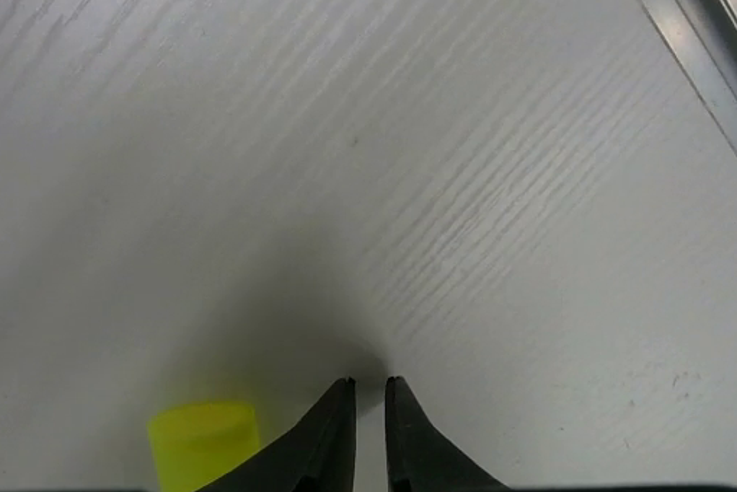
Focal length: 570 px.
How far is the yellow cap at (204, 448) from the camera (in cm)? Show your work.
Actual span: about 2.6 cm
Endpoints: (155, 460), (259, 436)
Span in the image = sqrt((259 - 155)^2 + (460 - 436)^2) = 107 px
Distance from the camera = focal length * actual span / span in the image = 570 * 2.6 / 107 = 13.9 cm
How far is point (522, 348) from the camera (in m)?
0.163
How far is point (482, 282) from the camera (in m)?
0.151
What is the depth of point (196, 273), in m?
0.136
